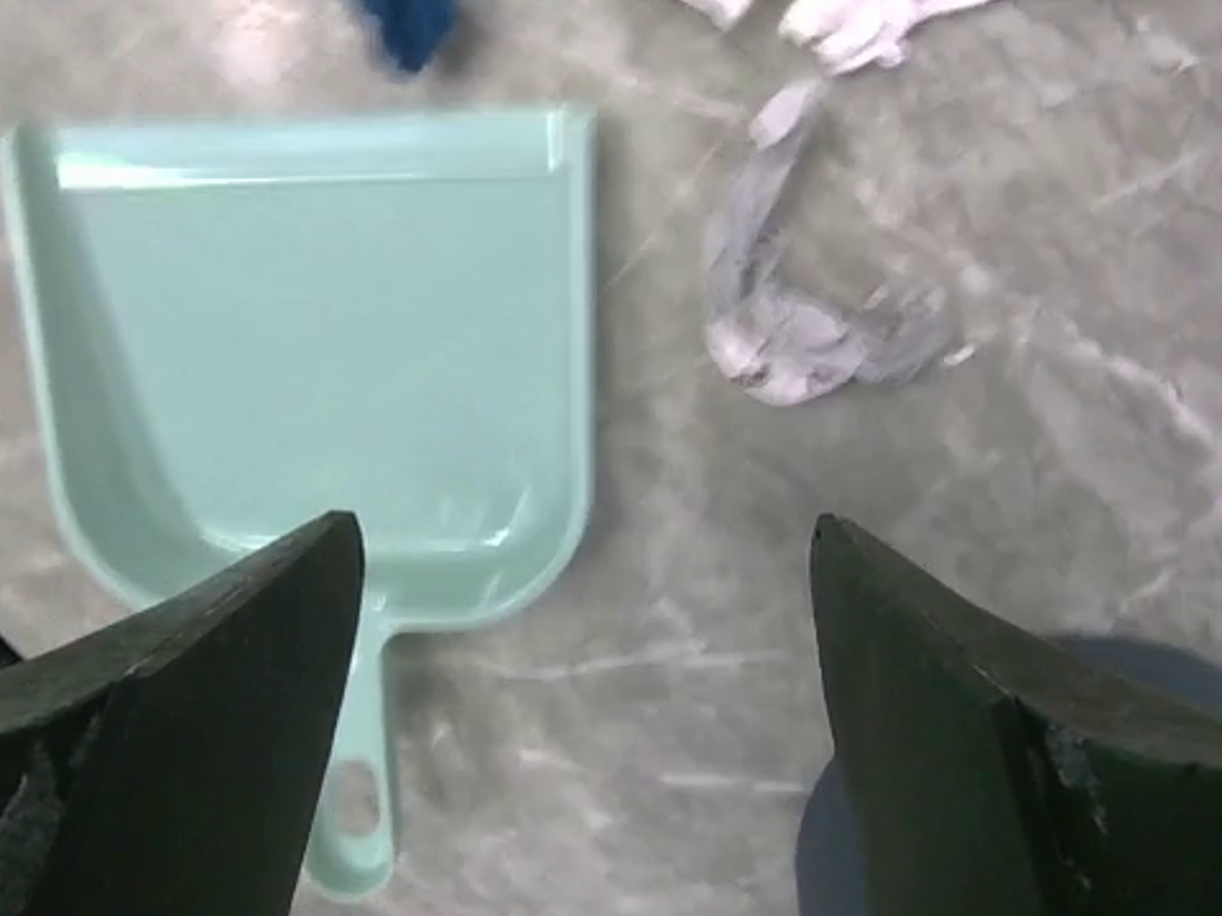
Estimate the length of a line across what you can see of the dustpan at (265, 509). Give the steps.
Actual span ~ 14.5 cm
Endpoints: (59, 517), (587, 498)
Apparent span = sqrt((587 - 59)**2 + (517 - 498)**2) = 528 px
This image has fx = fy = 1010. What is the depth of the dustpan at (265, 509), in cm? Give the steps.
Depth = focal length * actual span / apparent span = 1010 * 14.5 / 528 = 27.7 cm
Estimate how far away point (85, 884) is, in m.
0.075
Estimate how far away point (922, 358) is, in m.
0.259
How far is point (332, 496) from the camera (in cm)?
28.1
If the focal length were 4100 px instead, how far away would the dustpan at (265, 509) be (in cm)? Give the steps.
Depth = focal length * actual span / apparent span = 4100 * 14.5 / 528 = 112.6 cm
